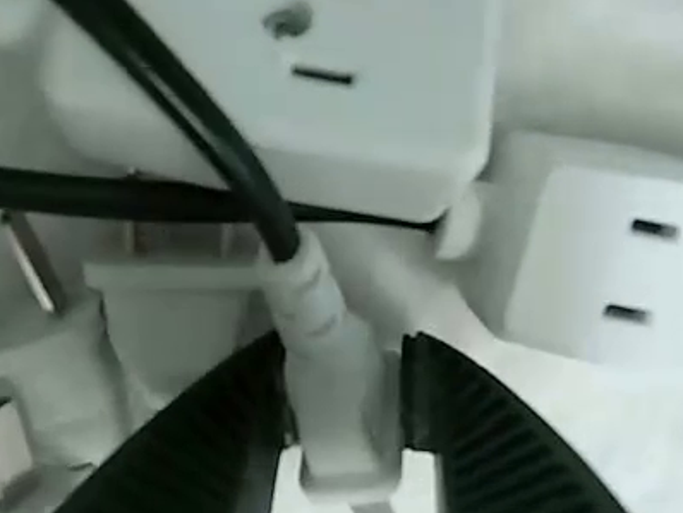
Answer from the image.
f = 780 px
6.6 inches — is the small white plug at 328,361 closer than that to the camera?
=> yes
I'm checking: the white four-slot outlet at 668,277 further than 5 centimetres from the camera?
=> yes
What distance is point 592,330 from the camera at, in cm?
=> The estimated depth of point 592,330 from the camera is 10.9 centimetres.
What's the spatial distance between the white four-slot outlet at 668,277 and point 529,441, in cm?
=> The distance separating the white four-slot outlet at 668,277 and point 529,441 is roughly 3.0 centimetres.
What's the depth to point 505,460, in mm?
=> The estimated depth of point 505,460 from the camera is 99 millimetres.
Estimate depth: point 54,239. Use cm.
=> Point 54,239 has a depth from the camera of 11.7 centimetres.
